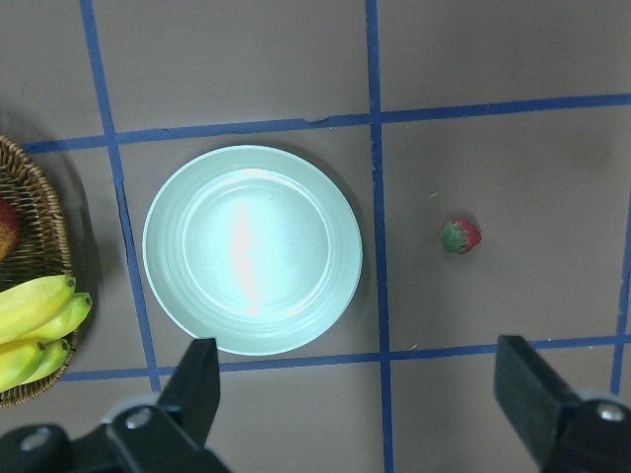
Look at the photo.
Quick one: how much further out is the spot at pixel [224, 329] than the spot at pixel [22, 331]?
approx. 85 millimeters

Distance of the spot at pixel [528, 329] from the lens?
approx. 464 millimeters

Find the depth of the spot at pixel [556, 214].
approx. 434 millimeters

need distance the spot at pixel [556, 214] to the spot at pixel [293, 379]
approx. 306 millimeters

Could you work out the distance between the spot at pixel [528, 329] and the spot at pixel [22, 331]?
approx. 456 millimeters

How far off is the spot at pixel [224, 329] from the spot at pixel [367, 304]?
approx. 141 millimeters

